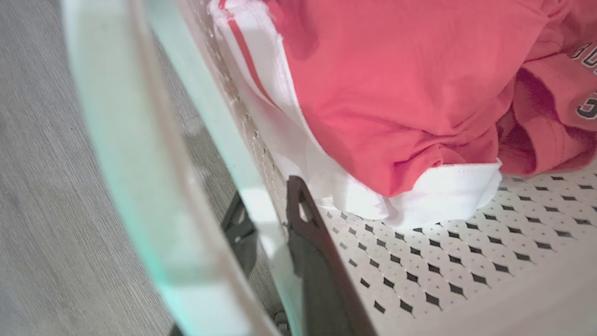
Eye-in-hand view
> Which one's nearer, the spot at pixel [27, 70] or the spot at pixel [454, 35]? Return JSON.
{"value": "spot at pixel [454, 35]"}
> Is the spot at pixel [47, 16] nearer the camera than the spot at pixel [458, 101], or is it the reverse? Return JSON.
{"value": "spot at pixel [458, 101]"}
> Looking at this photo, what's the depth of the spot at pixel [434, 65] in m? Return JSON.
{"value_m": 0.110}
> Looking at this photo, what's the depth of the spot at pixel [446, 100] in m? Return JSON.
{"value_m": 0.118}
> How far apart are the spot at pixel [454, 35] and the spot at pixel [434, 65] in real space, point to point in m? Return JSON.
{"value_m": 0.013}
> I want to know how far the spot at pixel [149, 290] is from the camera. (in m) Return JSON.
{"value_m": 0.446}
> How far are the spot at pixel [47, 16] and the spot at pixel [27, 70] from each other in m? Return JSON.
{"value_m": 0.081}
